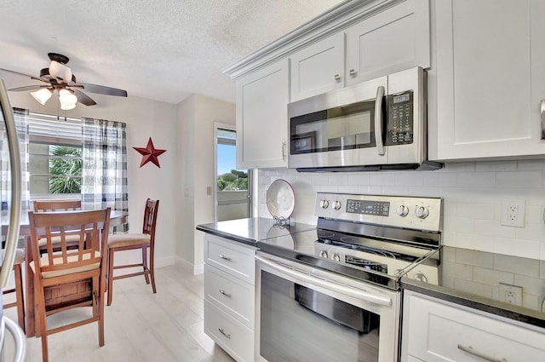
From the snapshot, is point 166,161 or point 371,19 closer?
point 371,19

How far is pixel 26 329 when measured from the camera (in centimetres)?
210

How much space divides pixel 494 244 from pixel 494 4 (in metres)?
1.02

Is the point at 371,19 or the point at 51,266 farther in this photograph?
the point at 51,266

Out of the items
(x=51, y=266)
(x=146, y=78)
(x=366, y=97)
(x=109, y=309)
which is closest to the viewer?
(x=366, y=97)

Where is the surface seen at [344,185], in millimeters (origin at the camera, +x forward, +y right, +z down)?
(1825, 492, 29)

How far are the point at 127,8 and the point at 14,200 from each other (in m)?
1.49

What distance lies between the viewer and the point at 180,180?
12.7 feet

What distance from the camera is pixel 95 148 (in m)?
3.25

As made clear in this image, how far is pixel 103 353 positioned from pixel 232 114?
3.07m

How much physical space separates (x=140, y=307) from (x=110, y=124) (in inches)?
87.1

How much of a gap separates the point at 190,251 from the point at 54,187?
5.76ft

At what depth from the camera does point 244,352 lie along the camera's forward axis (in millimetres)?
1631

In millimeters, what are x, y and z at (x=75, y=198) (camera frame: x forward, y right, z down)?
(3236, -2391, 207)

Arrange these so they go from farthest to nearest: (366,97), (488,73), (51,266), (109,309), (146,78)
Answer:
(146,78)
(109,309)
(51,266)
(366,97)
(488,73)

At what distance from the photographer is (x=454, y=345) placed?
2.82 feet

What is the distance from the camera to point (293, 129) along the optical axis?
5.70 ft

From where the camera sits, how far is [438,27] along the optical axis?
3.84 feet

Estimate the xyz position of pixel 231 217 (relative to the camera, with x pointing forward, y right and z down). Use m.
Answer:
(4.10, -0.63, 0.56)

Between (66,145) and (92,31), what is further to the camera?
(66,145)

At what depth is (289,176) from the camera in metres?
2.20

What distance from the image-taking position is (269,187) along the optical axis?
2.22 m

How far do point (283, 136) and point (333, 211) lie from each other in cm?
62
